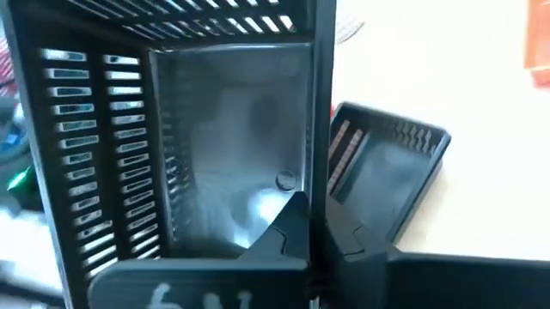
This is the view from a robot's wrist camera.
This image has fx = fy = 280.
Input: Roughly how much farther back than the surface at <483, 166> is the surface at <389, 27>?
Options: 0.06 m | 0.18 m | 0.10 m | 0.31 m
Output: 0.18 m
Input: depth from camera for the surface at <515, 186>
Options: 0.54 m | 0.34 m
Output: 0.34 m
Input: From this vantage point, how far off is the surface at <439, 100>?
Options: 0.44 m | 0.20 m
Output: 0.44 m
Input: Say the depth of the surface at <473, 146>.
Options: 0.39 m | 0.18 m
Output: 0.39 m
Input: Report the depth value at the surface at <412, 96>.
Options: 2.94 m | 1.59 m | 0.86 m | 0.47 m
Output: 0.47 m
